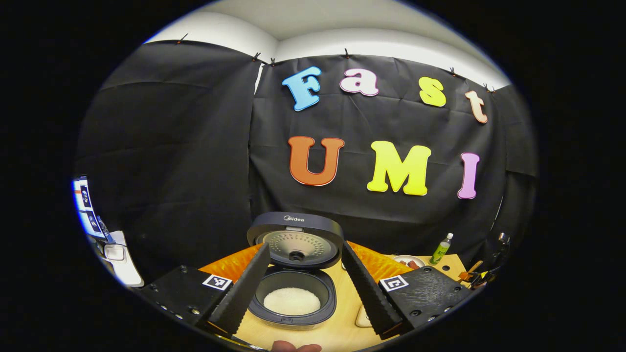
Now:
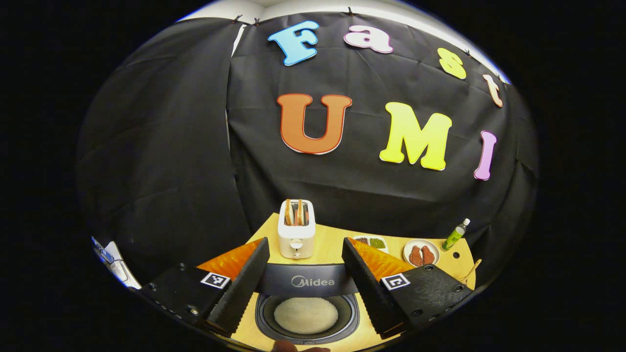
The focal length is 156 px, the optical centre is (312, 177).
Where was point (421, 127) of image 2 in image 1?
[402, 160]
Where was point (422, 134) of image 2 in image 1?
[403, 166]
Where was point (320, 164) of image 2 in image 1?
[319, 194]
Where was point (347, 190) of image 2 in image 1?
[340, 215]
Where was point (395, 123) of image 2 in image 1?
[379, 159]
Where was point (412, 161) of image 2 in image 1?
[395, 189]
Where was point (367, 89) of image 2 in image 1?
[356, 131]
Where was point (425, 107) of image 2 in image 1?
[405, 141]
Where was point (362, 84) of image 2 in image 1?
[353, 128]
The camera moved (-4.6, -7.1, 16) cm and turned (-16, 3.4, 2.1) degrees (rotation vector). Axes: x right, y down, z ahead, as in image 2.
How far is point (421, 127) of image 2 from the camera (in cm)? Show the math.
In image 1: (402, 160)
Lens distortion: too large to triangulate
Depth ≈ 50.4 cm
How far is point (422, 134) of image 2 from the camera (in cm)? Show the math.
In image 1: (403, 166)
Lens distortion: too large to triangulate
Depth ≈ 51.3 cm
